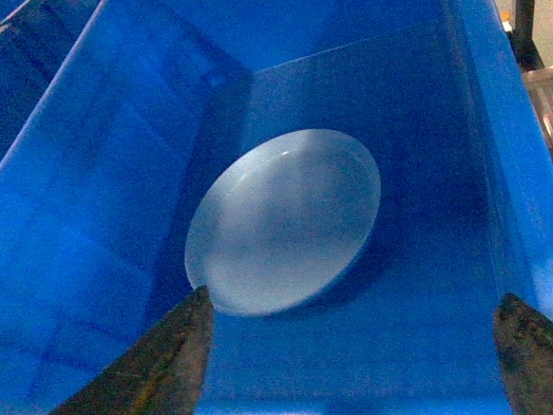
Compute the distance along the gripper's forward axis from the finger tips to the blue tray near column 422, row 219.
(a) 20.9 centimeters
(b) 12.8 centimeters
(a)
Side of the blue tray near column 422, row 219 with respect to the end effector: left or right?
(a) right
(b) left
(a)
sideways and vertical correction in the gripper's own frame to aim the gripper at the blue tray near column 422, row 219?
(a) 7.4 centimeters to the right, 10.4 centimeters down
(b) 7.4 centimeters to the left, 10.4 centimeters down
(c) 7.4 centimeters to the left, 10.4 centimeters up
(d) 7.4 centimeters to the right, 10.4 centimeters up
(a)
